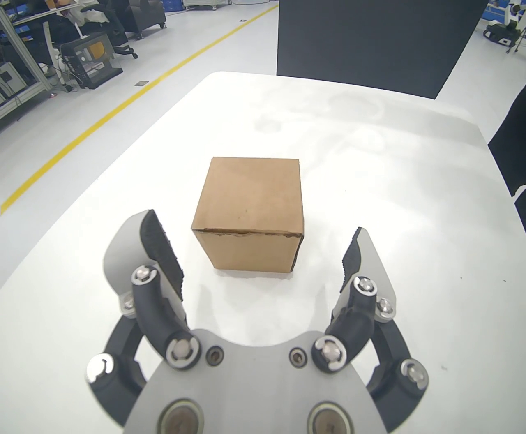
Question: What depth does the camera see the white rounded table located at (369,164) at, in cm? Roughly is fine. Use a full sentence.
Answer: The distance between the lens and the white rounded table is 29 cm.

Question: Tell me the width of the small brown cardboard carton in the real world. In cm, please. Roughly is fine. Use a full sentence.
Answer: Edge to edge, the small brown cardboard carton spans 8 cm.

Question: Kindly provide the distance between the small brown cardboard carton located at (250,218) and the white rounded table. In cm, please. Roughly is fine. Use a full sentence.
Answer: The estimated distance from the white rounded table to the small brown cardboard carton is 24 cm.

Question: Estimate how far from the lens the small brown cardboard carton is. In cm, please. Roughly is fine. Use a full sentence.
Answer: The small brown cardboard carton is at a depth of 15 cm.

